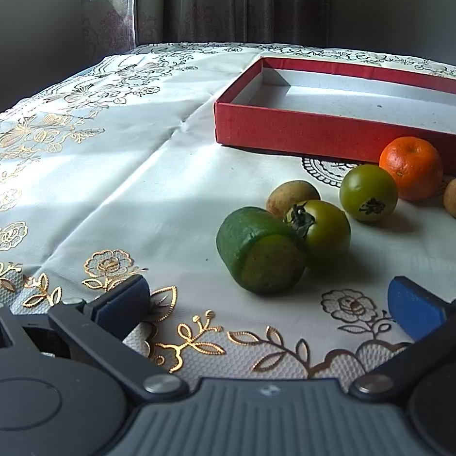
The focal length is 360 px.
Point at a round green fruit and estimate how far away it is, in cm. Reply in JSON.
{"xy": [369, 193], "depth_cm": 19.4}
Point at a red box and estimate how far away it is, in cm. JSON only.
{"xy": [288, 99], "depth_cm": 37.6}
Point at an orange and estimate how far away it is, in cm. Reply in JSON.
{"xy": [413, 160], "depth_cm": 21.7}
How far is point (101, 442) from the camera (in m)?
0.042
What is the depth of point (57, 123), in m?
0.336
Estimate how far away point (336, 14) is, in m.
1.254
